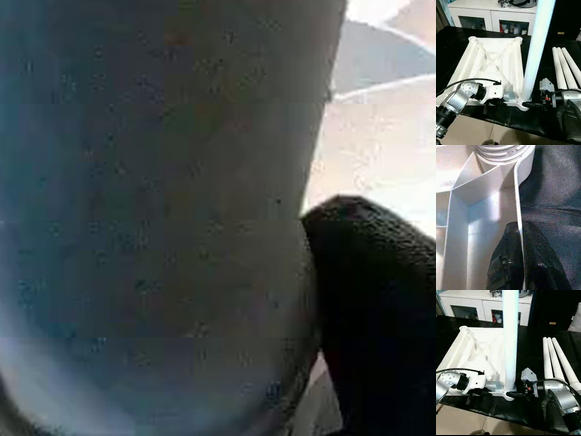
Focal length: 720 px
Operator: Is the spot at pixel [46, 108] nearer than 0.14 m to the camera or not?
(A) No
(B) Yes
Robot: B
Operator: i need the depth for the spot at pixel [28, 150]
(A) 0.129 m
(B) 0.066 m
Robot: B
Operator: How far is it from the spot at pixel [46, 108] over to the spot at pixel [212, 433]?
(A) 0.206 m
(B) 0.051 m
(C) 0.413 m
(D) 0.103 m
Robot: B
Operator: Let me know the depth of the spot at pixel [277, 292].
(A) 0.090 m
(B) 0.237 m
(C) 0.146 m
Robot: A
Operator: I'd like the distance from the camera to the spot at pixel [187, 183].
(A) 0.146 m
(B) 0.071 m
(C) 0.607 m
(D) 0.297 m
Robot: B
Operator: Which lies at a shorter distance from the camera: the spot at pixel [212, 433] or the spot at pixel [106, 194]?
(A) the spot at pixel [212, 433]
(B) the spot at pixel [106, 194]
Robot: B
